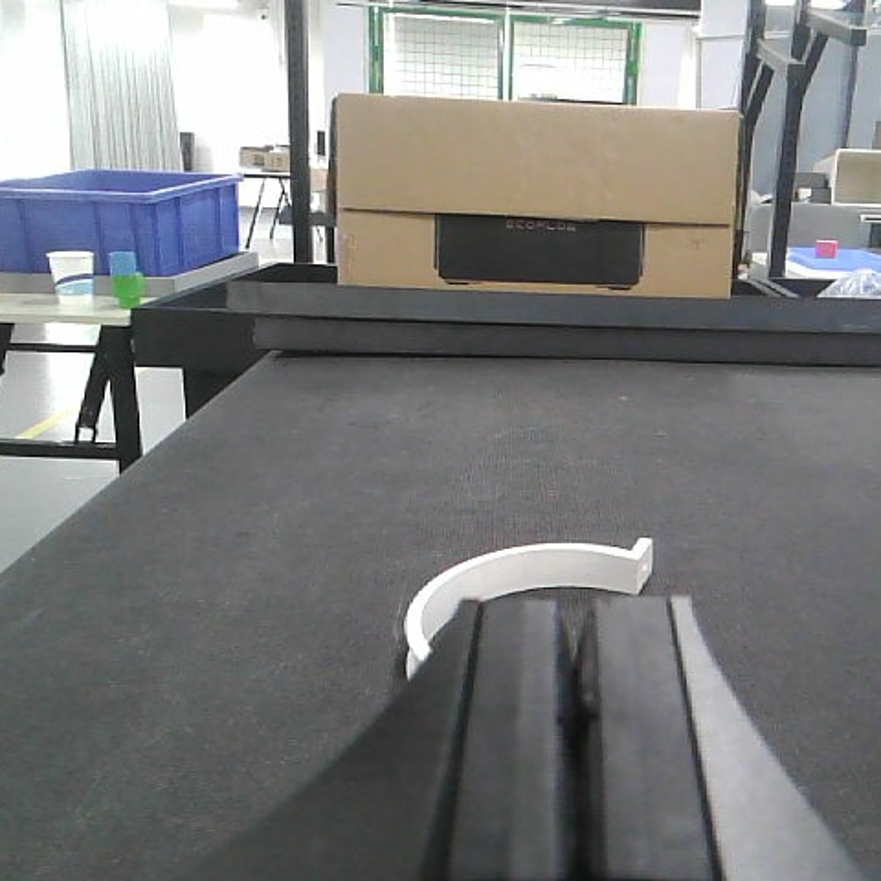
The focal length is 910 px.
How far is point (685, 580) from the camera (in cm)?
51.7
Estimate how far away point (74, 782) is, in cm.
34.9
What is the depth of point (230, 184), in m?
1.890
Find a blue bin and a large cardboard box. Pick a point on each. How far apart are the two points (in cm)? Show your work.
Blue bin: at (111, 221), depth ≈ 150.6 cm
Large cardboard box: at (536, 193), depth ≈ 105.6 cm
Offset across the image ≈ 71.0 cm
Depth offset = 150.6 - 105.6 = 45.0 cm
Straight-line distance = √(offset across the image² + depth offset²) = √(71.0² + 45.0²) = 84.1 cm
